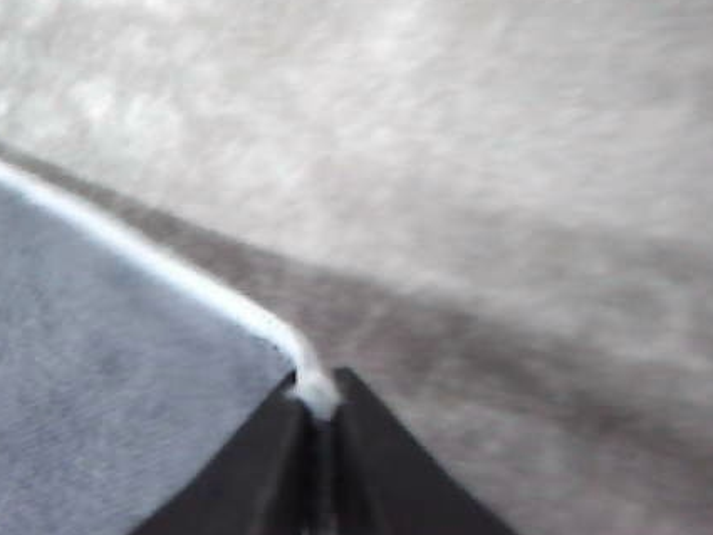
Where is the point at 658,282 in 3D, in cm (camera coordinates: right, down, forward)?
(4.7, 0.2, 12.2)

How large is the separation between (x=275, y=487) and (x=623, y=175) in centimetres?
7.7

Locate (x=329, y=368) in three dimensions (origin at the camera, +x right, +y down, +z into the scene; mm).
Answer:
(-5, 19, 148)

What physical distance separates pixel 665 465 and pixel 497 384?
27 mm

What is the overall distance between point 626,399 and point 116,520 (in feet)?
0.35

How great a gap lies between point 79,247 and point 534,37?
0.12 m

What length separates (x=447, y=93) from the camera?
0.15 meters

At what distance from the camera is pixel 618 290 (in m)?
0.12

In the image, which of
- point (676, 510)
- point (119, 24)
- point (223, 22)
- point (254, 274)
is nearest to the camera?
point (676, 510)

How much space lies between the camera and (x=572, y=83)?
0.441 feet

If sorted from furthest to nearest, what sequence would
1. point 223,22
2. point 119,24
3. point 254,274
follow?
point 119,24
point 223,22
point 254,274

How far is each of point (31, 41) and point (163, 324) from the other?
11.3cm

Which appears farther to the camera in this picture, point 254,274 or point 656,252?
point 254,274

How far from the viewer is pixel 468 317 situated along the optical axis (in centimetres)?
13.6

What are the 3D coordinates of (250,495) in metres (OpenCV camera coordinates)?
(-0.012, 0.025, 0.086)

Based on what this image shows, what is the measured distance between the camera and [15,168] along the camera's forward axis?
0.697 feet

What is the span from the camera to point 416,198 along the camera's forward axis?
145 millimetres

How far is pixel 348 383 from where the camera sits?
0.12 metres

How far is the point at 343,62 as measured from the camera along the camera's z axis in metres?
0.16

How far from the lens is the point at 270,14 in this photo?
0.17 metres

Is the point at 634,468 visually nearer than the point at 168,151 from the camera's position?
Yes

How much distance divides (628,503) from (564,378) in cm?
2.0

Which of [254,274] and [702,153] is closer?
[702,153]
